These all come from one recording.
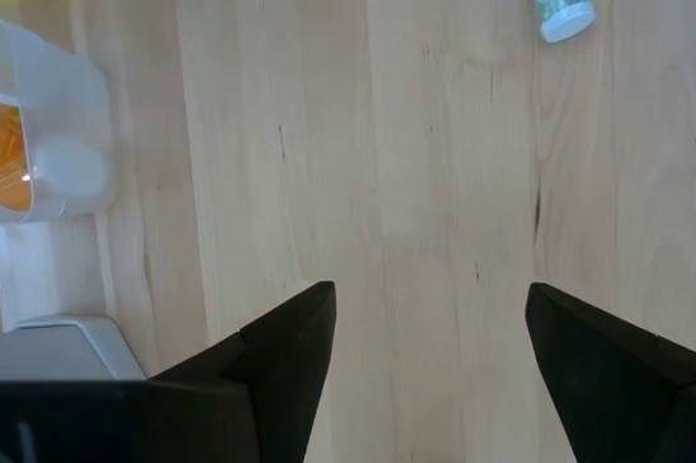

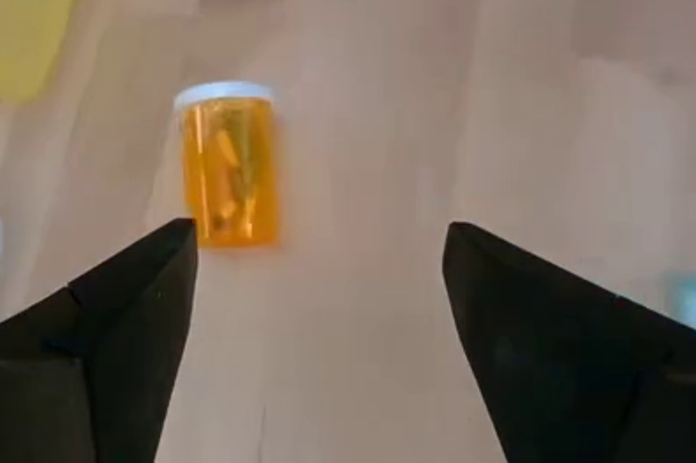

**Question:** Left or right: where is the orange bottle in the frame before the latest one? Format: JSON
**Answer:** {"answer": "left"}

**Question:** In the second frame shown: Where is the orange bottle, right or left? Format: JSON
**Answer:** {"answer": "left"}

